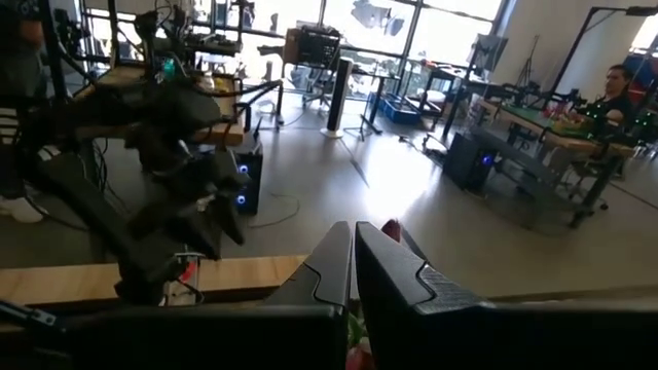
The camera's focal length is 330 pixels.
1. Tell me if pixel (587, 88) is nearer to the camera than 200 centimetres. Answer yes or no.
no
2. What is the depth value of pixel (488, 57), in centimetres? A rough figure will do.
370 centimetres from the camera.
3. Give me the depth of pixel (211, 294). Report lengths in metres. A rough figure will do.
0.69 metres.
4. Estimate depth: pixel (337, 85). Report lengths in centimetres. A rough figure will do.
396 centimetres, roughly.
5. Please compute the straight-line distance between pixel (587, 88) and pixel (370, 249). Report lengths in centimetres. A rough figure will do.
The distance is about 438 centimetres.
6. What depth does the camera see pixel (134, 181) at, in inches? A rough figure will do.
The depth is 103 inches.
